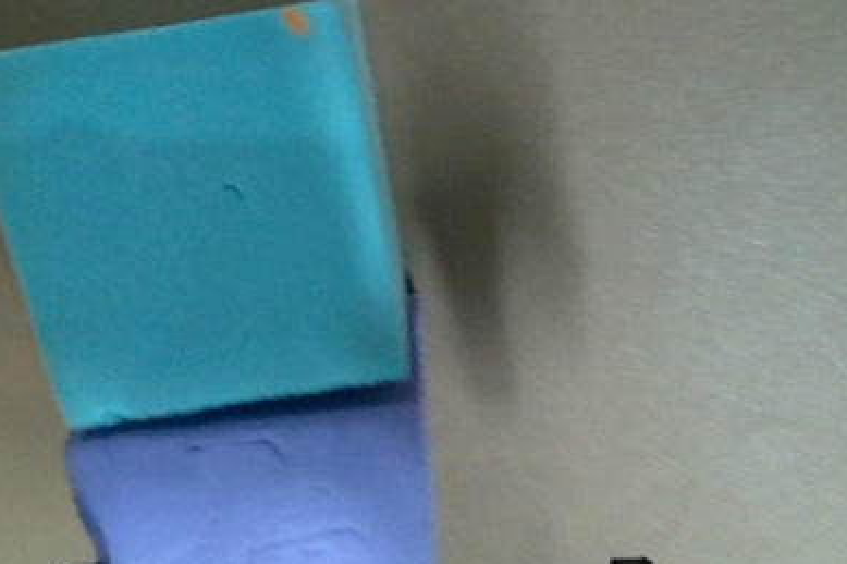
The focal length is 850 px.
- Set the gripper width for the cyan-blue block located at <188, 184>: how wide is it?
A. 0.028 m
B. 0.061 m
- B.
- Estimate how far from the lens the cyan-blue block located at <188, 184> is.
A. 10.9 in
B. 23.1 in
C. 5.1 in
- C.
